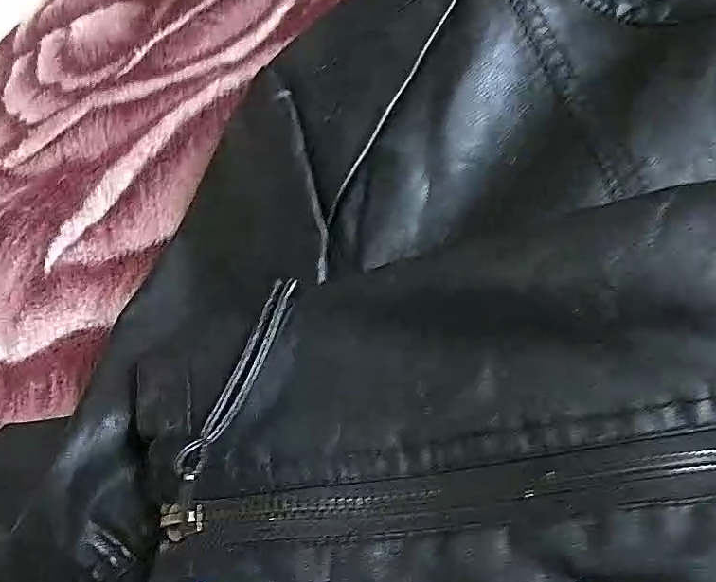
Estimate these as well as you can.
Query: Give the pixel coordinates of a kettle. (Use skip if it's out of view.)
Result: skip
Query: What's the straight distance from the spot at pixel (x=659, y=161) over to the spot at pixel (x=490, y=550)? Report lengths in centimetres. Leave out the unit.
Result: 13.3
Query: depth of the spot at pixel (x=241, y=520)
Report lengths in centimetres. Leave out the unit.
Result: 16.3
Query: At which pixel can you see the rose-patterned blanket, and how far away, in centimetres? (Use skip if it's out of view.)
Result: (x=87, y=106), 32.7 centimetres
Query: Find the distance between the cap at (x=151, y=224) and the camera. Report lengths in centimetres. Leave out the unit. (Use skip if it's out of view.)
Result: skip
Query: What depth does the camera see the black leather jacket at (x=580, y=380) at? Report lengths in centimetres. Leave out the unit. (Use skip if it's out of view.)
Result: 14.3
